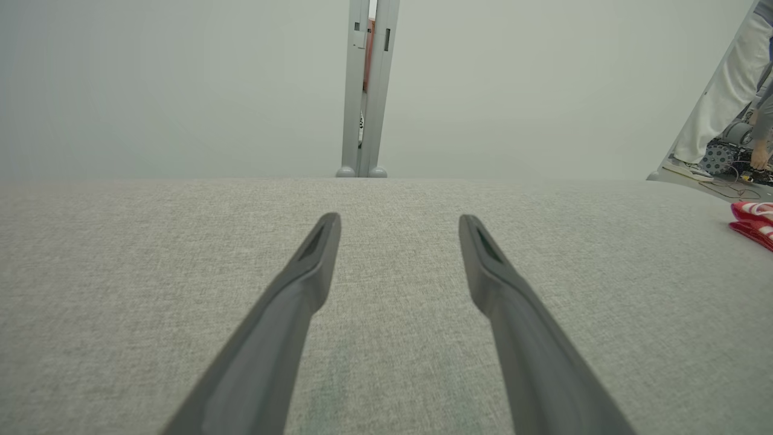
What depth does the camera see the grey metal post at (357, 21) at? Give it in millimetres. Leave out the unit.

483

